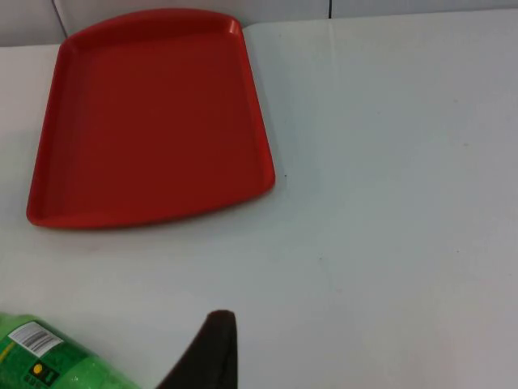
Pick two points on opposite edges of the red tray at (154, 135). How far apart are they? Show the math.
Actual size ≈ 25.5 cm
Edges: (42, 133), (256, 99)
Size in pixels = √((256 − 42)² + (133 − 99)²) = 217 px
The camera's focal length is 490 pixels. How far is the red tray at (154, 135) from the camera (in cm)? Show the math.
Distance from the camera = focal length × actual size ÷ size in pixels = 490 × 25.5 ÷ 217 = 57.6 cm
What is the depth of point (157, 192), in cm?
52.3
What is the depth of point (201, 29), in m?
0.706
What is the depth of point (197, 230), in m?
0.489
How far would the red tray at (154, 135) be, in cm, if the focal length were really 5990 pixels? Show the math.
Distance from the camera = focal length × actual size ÷ size in pixels = 5990 × 25.5 ÷ 217 = 703.9 cm
